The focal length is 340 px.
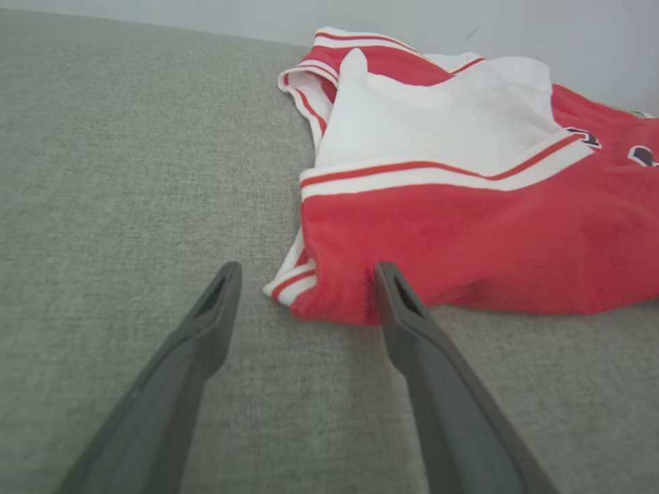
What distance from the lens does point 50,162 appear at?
11.8 centimetres

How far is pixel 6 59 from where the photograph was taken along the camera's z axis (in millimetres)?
158

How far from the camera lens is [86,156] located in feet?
0.40

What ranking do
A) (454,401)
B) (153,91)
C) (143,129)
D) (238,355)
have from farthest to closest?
(153,91) > (143,129) > (238,355) > (454,401)

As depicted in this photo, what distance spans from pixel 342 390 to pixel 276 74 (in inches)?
7.56

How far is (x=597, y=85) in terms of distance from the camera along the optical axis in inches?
19.66

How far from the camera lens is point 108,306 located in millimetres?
89

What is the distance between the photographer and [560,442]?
0.10 metres

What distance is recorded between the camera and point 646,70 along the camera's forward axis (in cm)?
49.2

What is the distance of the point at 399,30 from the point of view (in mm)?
412

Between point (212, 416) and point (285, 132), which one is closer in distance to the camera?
point (212, 416)

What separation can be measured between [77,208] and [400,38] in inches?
16.94

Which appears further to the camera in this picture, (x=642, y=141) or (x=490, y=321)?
(x=642, y=141)

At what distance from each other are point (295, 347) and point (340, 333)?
0.01 metres

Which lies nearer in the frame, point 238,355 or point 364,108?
point 238,355

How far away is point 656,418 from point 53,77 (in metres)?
0.29

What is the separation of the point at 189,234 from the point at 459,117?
153 mm

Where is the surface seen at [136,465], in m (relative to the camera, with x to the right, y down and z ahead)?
(-0.032, 0.036, 0.051)

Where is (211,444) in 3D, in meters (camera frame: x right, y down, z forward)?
(-0.028, 0.047, 0.075)

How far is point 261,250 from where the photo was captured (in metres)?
0.11

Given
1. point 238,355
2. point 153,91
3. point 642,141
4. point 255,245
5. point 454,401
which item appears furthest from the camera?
point 642,141

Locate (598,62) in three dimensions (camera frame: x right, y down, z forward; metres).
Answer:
(0.372, -0.255, 0.475)
